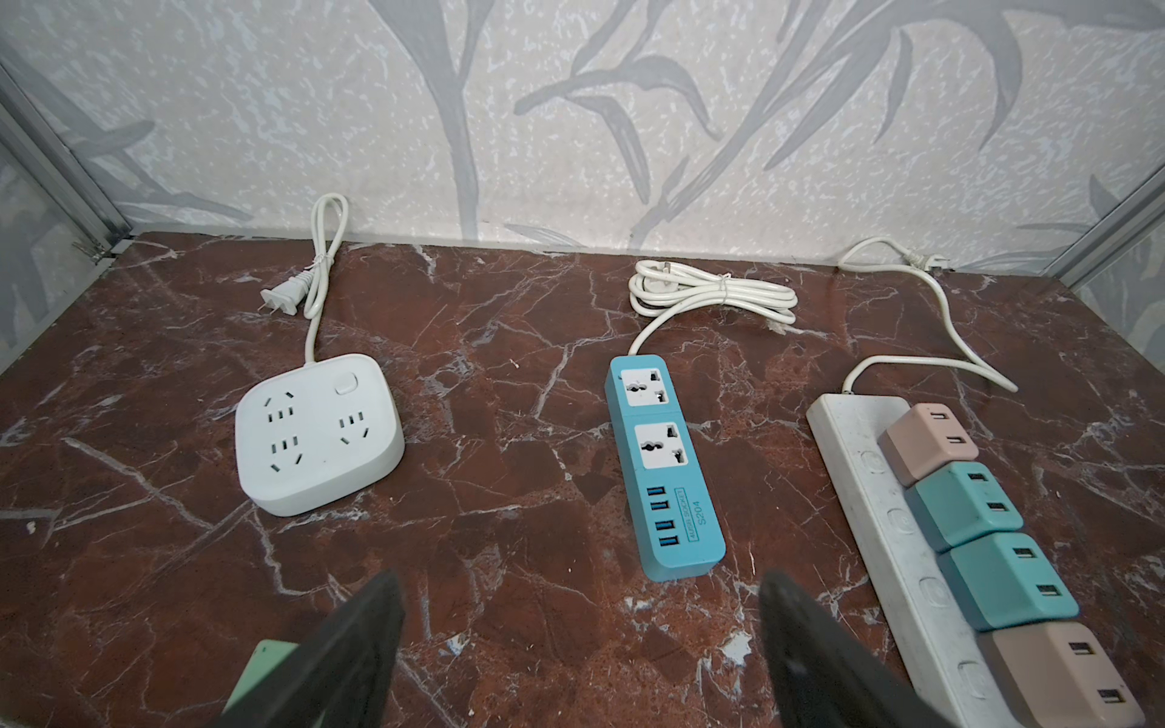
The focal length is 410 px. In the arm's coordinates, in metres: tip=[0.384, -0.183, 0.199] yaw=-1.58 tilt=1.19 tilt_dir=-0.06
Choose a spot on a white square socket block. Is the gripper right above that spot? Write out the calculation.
White square socket block: pixel (317, 420)
Spot straight below the gripper: (539, 687)
Error right in the picture ≈ -0.166 m
Error up in the picture ≈ 0.139 m
Picture right, in the arm's axes = (cos(yaw), sin(yaw)) = (cos(-1.58), sin(-1.58)) = (-0.009, -1.000)
Picture up, in the arm's axes = (-sin(yaw), cos(yaw)) = (1.000, -0.009)
Move = error right * picture right + error up * picture up = -0.166 * (-0.009, -1.000) + 0.139 * (1.000, -0.009) = (0.140, 0.165) m
New position = tip + move = (0.384, -0.183) + (0.140, 0.165) = (0.524, -0.018) m
Distance to move = sqrt(0.140^2 + 0.165^2) = 0.216 m
Lined up (within 0.02 m)? 0.216 >= 0.02, so no
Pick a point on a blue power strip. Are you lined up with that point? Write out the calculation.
Blue power strip: pixel (673, 517)
Spot straight below the gripper: (539, 687)
Error right in the picture ≈ 0.082 m
Error up in the picture ≈ 0.083 m
Picture right, in the arm's axes = (cos(yaw), sin(yaw)) = (cos(-1.58), sin(-1.58)) = (-0.009, -1.000)
Picture up, in the arm's axes = (-sin(yaw), cos(yaw)) = (1.000, -0.009)
Move = error right * picture right + error up * picture up = 0.082 * (-0.009, -1.000) + 0.083 * (1.000, -0.009) = (0.082, -0.083) m
New position = tip + move = (0.384, -0.183) + (0.082, -0.083) = (0.466, -0.266) m
Distance to move = sqrt(0.082^2 + (-0.083)^2) = 0.117 m
Lined up (within 0.02 m)? 0.117 >= 0.02, so no
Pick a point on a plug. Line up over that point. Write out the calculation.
Plug: pixel (1062, 686)
Spot straight below the gripper: (539, 687)
Error right in the picture ≈ 0.256 m
Error up in the picture ≈ -0.007 m
Picture right, in the arm's axes = (cos(yaw), sin(yaw)) = (cos(-1.58), sin(-1.58)) = (-0.009, -1.000)
Picture up, in the arm's axes = (-sin(yaw), cos(yaw)) = (1.000, -0.009)
Move = error right * picture right + error up * picture up = 0.256 * (-0.009, -1.000) + (-0.007) * (1.000, -0.009) = (-0.009, -0.256) m
New position = tip + move = (0.384, -0.183) + (-0.009, -0.256) = (0.375, -0.439) m
Distance to move = sqrt((-0.009)^2 + (-0.256)^2) = 0.256 m
Already lined up (within 0.02 m)? 0.256 >= 0.02, so no
